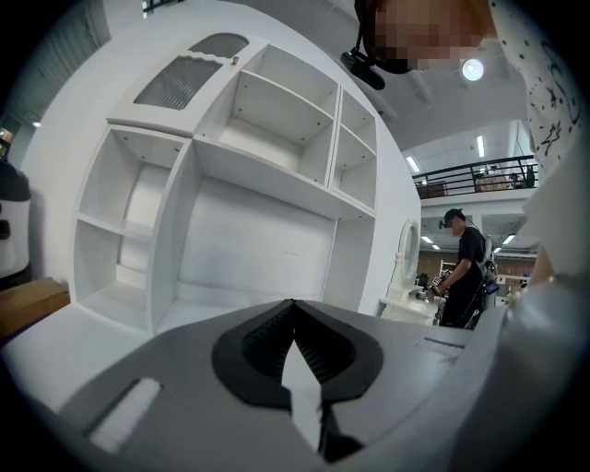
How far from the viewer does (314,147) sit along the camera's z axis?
1.746ft

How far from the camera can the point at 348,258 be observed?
0.63 metres

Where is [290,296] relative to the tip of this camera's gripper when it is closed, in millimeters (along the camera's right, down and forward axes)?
(-27, 257, 531)

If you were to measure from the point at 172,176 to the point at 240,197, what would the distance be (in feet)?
1.01

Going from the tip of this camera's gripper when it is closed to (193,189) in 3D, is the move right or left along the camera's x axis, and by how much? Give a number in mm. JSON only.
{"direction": "left", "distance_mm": 344}

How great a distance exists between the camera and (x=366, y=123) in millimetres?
650

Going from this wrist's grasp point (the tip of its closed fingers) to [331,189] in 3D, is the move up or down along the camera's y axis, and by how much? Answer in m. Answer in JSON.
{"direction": "up", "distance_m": 0.194}

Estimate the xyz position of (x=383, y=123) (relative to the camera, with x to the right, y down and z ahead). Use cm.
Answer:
(97.9, -121.3, 115.0)

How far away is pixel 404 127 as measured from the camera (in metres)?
3.12

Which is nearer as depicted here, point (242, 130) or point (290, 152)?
point (242, 130)

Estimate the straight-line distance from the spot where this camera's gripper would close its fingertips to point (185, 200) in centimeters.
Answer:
44.0

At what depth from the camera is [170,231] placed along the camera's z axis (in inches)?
11.22

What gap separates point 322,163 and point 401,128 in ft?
17.50

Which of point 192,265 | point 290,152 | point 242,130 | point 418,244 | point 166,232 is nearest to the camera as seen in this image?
point 166,232

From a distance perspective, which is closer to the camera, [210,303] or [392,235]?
[210,303]

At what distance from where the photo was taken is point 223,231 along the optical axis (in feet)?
1.67

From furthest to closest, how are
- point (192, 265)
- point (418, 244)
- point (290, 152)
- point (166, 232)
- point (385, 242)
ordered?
point (418, 244) → point (385, 242) → point (290, 152) → point (192, 265) → point (166, 232)

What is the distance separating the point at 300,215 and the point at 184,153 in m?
0.52

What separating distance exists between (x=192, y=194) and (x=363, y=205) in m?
0.62

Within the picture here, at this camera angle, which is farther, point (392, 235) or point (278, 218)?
point (392, 235)

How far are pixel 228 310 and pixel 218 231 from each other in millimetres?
307

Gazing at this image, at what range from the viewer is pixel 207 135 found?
0.33 meters

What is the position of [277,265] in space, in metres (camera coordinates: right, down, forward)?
(-0.076, 0.145, 0.614)

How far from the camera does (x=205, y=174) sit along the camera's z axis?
458 millimetres

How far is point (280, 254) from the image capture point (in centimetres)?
62.1

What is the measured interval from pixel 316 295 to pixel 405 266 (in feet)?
4.29

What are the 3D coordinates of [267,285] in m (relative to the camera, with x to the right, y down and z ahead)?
(-0.121, 0.234, 0.591)
